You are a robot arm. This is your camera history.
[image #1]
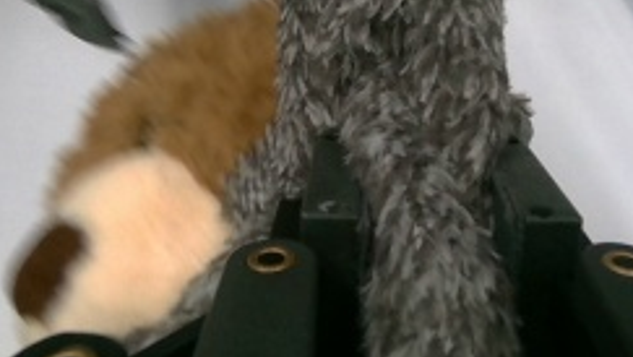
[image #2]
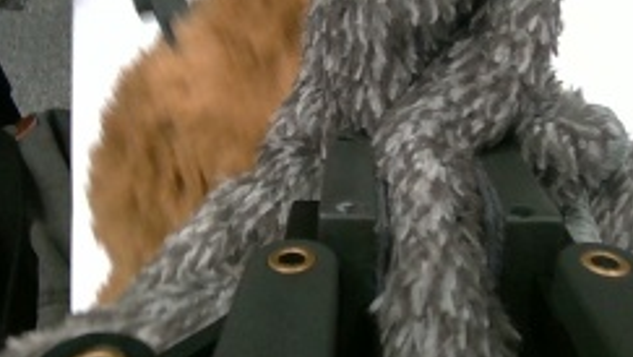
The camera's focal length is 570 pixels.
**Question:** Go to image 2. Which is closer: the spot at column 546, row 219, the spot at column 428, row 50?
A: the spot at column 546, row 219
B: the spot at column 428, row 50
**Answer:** A

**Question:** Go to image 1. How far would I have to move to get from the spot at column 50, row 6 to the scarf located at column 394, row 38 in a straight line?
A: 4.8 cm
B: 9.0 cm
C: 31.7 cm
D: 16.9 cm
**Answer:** B

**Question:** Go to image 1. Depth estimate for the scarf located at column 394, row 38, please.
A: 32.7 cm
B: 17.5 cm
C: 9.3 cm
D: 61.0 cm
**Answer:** C

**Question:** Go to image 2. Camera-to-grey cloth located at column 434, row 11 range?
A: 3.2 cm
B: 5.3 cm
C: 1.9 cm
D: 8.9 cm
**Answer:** D

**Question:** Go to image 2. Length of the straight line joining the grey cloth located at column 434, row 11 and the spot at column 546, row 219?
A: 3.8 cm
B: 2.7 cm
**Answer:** A

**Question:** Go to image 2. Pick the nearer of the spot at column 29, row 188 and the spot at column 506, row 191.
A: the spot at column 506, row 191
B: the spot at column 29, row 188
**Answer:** A

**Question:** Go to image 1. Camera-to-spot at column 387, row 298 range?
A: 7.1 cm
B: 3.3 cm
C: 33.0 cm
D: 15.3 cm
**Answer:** A

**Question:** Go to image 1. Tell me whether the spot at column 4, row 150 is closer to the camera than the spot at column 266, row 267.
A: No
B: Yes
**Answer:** A

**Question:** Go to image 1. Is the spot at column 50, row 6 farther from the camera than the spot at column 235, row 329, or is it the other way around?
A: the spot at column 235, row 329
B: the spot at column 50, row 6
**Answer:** B

